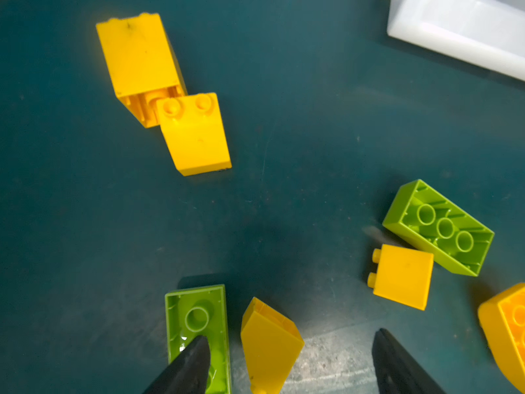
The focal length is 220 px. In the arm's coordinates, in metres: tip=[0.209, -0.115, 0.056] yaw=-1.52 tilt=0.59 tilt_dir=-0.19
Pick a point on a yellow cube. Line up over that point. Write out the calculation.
Yellow cube: at (143, 67)
Spot straight below the gripper: (277, 323)
Offset right in the image ~ -0.071 m
Offset up in the image ~ 0.124 m
Image right, in the arm's axes = (cos(yaw), sin(yaw)) = (cos(-1.52), sin(-1.52)) = (0.051, -0.999)
Image up, in the arm's axes = (-sin(yaw), cos(yaw)) = (0.999, 0.051)
Move = offset right * image right + offset up * image up = -0.071 * (0.051, -0.999) + 0.124 * (0.999, 0.051) = (0.120, 0.077) m
New position = tip + move = (0.209, -0.115) + (0.120, 0.077) = (0.329, -0.038) m
Length of the move = sqrt(0.120**2 + 0.077**2) = 0.143 m
Lined up before the move (within 0.02 m)? 0.143 >= 0.02, so no
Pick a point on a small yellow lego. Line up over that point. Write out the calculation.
Small yellow lego: at (399, 282)
Spot straight below the gripper: (277, 323)
Offset right in the image ~ 0.077 m
Offset up in the image ~ 0.016 m
Image right, in the arm's axes = (cos(yaw), sin(yaw)) = (cos(-1.52), sin(-1.52)) = (0.051, -0.999)
Image up, in the arm's axes = (-sin(yaw), cos(yaw)) = (0.999, 0.051)
Move = offset right * image right + offset up * image up = 0.077 * (0.051, -0.999) + 0.016 * (0.999, 0.051) = (0.020, -0.076) m
New position = tip + move = (0.209, -0.115) + (0.020, -0.076) = (0.229, -0.191) m
Length of the move = sqrt(0.020**2 + (-0.076)**2) = 0.079 m
Lined up before the move (within 0.02 m)? 0.079 >= 0.02, so no
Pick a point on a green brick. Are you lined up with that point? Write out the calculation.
Green brick: at (426, 219)
Spot straight below the gripper: (277, 323)
Offset right in the image ~ 0.101 m
Offset up in the image ~ 0.054 m
Image right, in the arm's axes = (cos(yaw), sin(yaw)) = (cos(-1.52), sin(-1.52)) = (0.051, -0.999)
Image up, in the arm's axes = (-sin(yaw), cos(yaw)) = (0.999, 0.051)
Move = offset right * image right + offset up * image up = 0.101 * (0.051, -0.999) + 0.054 * (0.999, 0.051) = (0.059, -0.098) m
New position = tip + move = (0.209, -0.115) + (0.059, -0.098) = (0.268, -0.213) m
Length of the move = sqrt(0.059**2 + (-0.098)**2) = 0.114 m
Lined up (within 0.02 m)? 0.114 >= 0.02, so no
